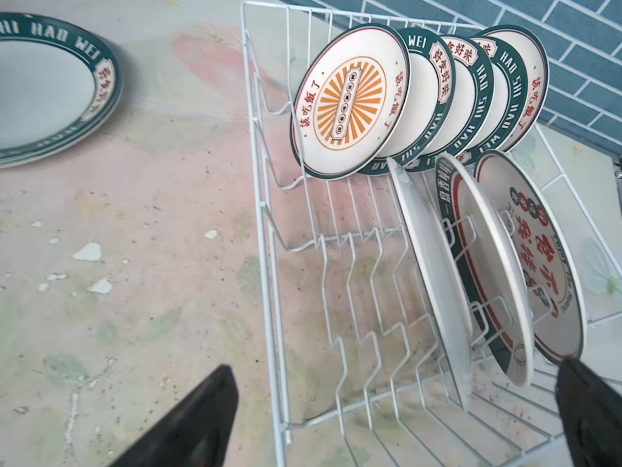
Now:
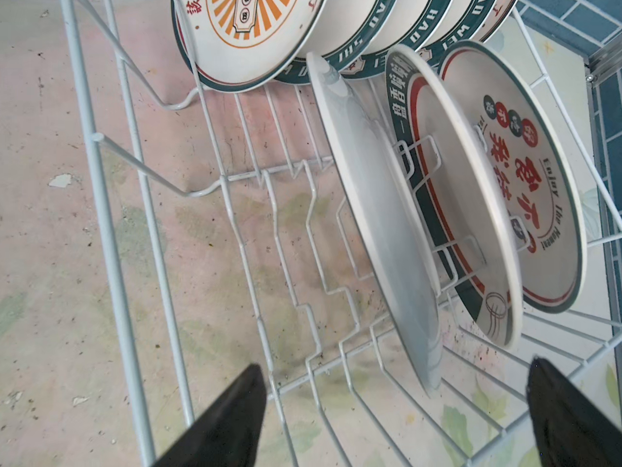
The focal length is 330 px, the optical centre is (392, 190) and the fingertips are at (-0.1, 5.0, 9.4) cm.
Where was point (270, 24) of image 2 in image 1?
[357, 135]
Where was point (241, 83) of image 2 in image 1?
[333, 174]
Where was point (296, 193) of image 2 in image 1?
[362, 256]
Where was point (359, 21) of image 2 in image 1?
[417, 134]
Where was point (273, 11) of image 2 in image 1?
[359, 127]
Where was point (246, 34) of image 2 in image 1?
[339, 141]
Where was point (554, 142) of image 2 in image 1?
[552, 219]
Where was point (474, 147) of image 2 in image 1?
[495, 229]
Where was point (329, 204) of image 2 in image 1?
[387, 265]
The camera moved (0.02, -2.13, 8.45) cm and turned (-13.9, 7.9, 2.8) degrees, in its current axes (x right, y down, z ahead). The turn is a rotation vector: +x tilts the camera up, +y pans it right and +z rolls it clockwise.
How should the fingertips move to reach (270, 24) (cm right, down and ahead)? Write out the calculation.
Match in image 1: (357, 135)
Lens distortion: small
Corrected for the turn = (357, 135) rotated by (13.9, -7.9, -2.8) degrees = (300, 48)
Shift in x = 300 - 270 = 30 px
Pixels from centre = 300 - 392 = -92 px
Depth = (focal length * move right - pixels from centre * move ahead) / shift = (330 * 0.02 - (-92) * 8.45) / 30 = (6.6 - (-777.4)) / 30 = 784 / 30 = 26.1 cm
Right of the camera: about -9.7 cm
Down from the camera: about -12.3 cm
Offset = (right, down, depth) - fingertips = (-9.7, -12.3, 26.1) - (-0.1, 5.0, 9.4) = (-9.6, -17.3, 16.7) cm
Between the fingers? no
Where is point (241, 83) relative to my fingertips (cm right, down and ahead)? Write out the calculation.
Match in image 1: (333, 174)
Lens distortion: small
Corrected for the turn = (333, 174) rotated by (13.9, -7.9, -2.8) degrees = (278, 93)
Shift in x = 278 - 241 = 37 px
Pixels from centre = 278 - 392 = -114 px
Depth = (focal length * move right - pixels from centre * move ahead) / shift = (330 * 0.02 - (-114) * 8.45) / 37 = (6.6 - (-963.3)) / 37 = 969.9 / 37 = 26.2 cm
Right of the camera: about -12.1 cm
Down from the camera: about -8.0 cm
Offset = (right, down, depth) - fingertips = (-12.1, -8.0, 26.2) - (-0.1, 5.0, 9.4) = (-12.0, -13.0, 16.8) cm
Between the fingers? no
